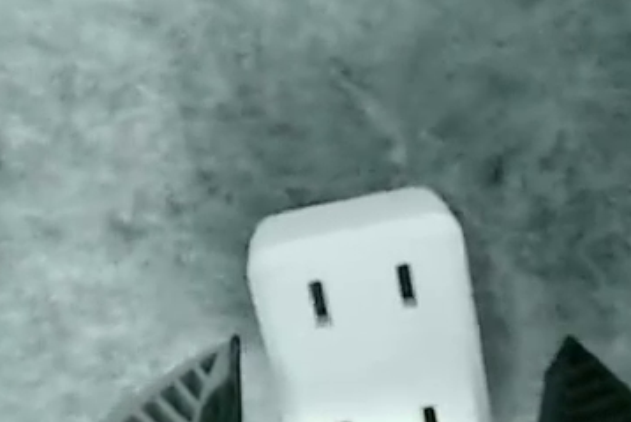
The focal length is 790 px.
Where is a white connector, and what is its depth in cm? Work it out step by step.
Position in the image: (358, 283)
Edges: (279, 395), (482, 356)
Apparent size = √((482 − 279)² + (395 − 356)²) = 207 px
True size ≈ 3.0 cm
Depth = focal length × true size ÷ apparent size = 790 × 3.0 ÷ 207 = 11.4 cm
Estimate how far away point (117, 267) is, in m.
0.129
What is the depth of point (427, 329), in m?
0.112
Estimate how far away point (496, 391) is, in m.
0.135
